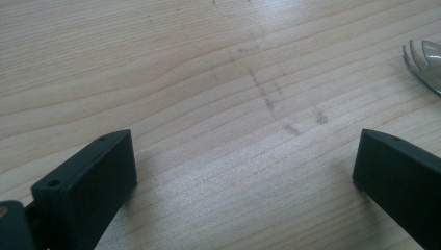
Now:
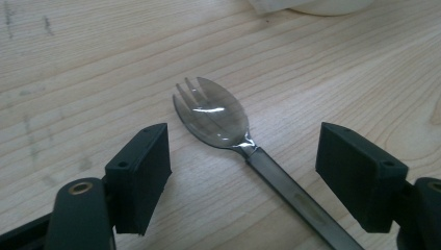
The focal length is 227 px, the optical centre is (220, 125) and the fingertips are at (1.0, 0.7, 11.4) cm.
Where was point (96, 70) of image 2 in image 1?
[300, 33]
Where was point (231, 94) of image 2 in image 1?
out of view
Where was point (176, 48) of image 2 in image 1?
[373, 16]
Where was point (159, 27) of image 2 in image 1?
out of view
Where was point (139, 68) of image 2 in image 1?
[343, 33]
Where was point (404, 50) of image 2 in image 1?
out of view
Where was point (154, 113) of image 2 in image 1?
[372, 75]
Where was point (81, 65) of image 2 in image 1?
[285, 28]
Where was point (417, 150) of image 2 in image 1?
out of view
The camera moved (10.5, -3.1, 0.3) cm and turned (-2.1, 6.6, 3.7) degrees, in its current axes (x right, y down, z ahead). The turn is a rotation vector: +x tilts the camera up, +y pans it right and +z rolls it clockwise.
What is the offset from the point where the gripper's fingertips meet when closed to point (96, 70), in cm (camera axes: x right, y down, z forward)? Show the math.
Match in image 1: (300, 33)
Lens distortion: small
With the camera's turn undone = (300, 33) rotated by (2.1, -6.6, -3.7) degrees = (266, 22)
Shift in x = 266 − 96 = 170 px
Pixels from centre = 266 − 220 = 46 px
Depth = (focal length × move right − pixels from centre × move ahead) ÷ shift = (227 × 10.5 − 46 × 0.3) ÷ 170 = (2383.5 − 13.8) ÷ 170 = 2369.7 ÷ 170 = 13.9 cm
Right of the camera = (x − centre x) × depth ÷ focal length = (96 − 220) × 13.9 ÷ 227 = -7.6 cm
Down from the camera = (y − centre y) × depth ÷ focal length = (70 − 125) × 13.9 ÷ 227 = -3.4 cm
From the fingertips = (right, down, depth) − fingertips = (-7.6, -3.4, 13.9) − (1.0, 0.7, 11.4) = (-8.6, -4.1, 2.5) cm
If I closed now, would that point be between the fingertips? no
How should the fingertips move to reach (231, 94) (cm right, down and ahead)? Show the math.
Match in image 1: out of view, so can't triangulate
Depth ≈ 13.8 cm
Right of the camera = (x − centre x) × depth ÷ focal length = (231 − 220) × 13.8 ÷ 227 = 0.7 cm
Down from the camera = (y − centre y) × depth ÷ focal length = (94 − 125) × 13.8 ÷ 227 = -1.9 cm
From the fingertips = (right, down, depth) − fingertips = (0.7, -1.9, 13.8) − (1.0, 0.7, 11.4) = (-0.3, -2.6, 2.4) cm
If I closed now, would that point be between the fingertips? no
